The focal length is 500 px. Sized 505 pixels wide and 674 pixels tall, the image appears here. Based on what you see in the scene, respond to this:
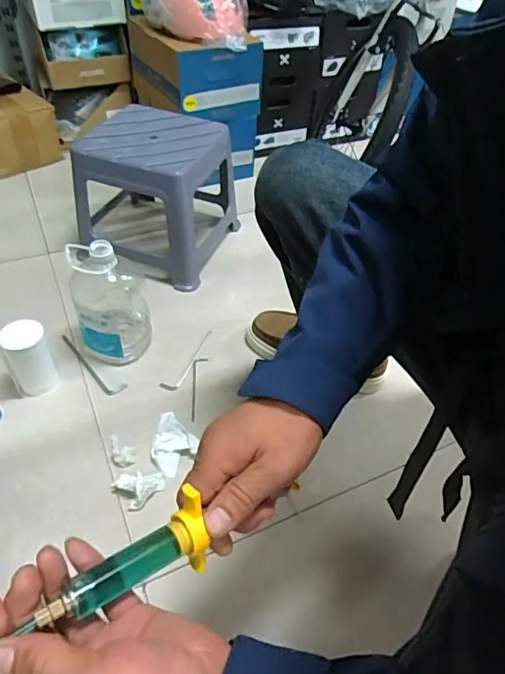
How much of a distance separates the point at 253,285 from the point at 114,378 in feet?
1.23

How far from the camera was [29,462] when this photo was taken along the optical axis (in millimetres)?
803

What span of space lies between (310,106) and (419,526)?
3.795 ft

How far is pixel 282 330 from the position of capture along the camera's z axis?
943 millimetres

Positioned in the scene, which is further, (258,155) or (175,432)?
(258,155)

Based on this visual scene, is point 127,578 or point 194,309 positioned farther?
point 194,309

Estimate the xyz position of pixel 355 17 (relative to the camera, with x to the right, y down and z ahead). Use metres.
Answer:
(0.273, -0.842, 1.286)

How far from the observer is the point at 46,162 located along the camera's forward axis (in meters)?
1.42

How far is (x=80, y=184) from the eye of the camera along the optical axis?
1.04m

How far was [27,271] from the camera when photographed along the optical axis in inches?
43.95

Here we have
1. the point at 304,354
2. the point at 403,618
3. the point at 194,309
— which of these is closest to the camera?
the point at 304,354

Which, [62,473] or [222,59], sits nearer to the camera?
[62,473]

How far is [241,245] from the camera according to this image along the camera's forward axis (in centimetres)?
120.5

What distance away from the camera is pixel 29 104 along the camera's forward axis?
131.2cm

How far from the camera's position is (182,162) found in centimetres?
95.9

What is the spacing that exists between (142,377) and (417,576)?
55.2 cm

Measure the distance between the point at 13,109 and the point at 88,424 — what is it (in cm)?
90.4

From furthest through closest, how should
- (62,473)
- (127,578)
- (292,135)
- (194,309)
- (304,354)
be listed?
(292,135) → (194,309) → (62,473) → (304,354) → (127,578)

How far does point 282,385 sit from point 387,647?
1.574ft

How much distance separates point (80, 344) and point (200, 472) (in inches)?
26.27

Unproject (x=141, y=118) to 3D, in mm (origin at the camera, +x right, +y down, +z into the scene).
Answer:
(-235, -466, 1059)

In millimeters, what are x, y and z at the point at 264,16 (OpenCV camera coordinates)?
(31, -811, 1241)

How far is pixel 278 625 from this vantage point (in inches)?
26.00
